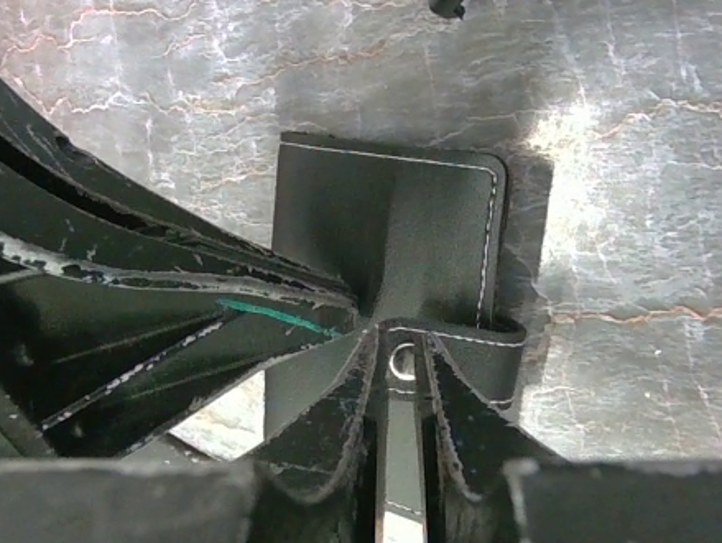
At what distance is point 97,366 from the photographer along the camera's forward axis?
14.9cm

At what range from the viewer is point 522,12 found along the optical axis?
0.164 metres

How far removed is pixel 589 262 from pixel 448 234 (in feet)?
0.123

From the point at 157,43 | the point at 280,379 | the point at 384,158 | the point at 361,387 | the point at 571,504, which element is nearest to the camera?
the point at 571,504

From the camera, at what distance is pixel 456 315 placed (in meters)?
0.169

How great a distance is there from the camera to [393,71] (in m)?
0.187

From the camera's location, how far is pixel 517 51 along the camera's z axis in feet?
0.545

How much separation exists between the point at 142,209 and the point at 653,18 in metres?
0.125

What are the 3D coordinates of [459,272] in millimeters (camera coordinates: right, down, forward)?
(26, 0, 166)

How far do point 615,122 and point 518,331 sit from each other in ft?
0.190

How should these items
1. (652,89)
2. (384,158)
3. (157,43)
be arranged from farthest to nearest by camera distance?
(157,43) > (384,158) > (652,89)

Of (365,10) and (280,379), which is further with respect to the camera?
(280,379)

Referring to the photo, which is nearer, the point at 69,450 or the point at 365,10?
the point at 69,450

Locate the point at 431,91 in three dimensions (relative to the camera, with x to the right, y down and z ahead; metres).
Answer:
(0.020, -0.051, 0.181)

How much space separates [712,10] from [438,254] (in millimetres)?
86

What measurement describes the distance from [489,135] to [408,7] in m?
0.044

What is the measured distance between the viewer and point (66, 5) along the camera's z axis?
0.858ft

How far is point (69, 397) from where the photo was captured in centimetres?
14.5

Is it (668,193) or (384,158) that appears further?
(384,158)

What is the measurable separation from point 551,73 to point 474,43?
0.077 ft

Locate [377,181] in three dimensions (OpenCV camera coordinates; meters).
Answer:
(0.005, -0.025, 0.177)

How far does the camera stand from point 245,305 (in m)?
0.158

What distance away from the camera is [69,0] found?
260 mm
